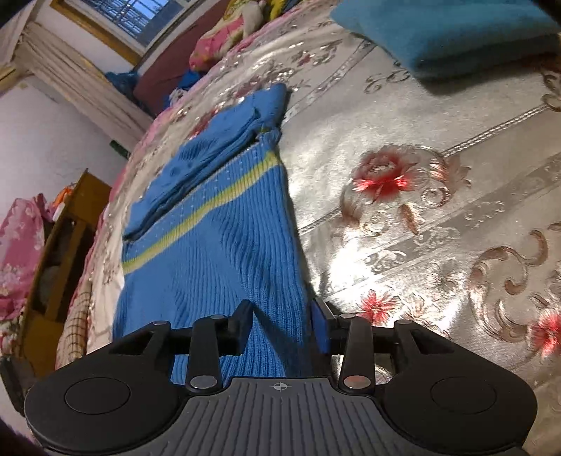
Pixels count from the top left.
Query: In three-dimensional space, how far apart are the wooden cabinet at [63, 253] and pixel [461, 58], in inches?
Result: About 67.1 inches.
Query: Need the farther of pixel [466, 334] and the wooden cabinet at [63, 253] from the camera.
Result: The wooden cabinet at [63, 253].
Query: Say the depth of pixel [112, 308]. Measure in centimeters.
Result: About 38.8 centimeters.
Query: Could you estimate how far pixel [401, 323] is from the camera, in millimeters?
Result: About 85 millimeters.
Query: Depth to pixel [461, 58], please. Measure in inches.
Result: About 5.3 inches.
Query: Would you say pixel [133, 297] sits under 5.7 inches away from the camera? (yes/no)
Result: No.
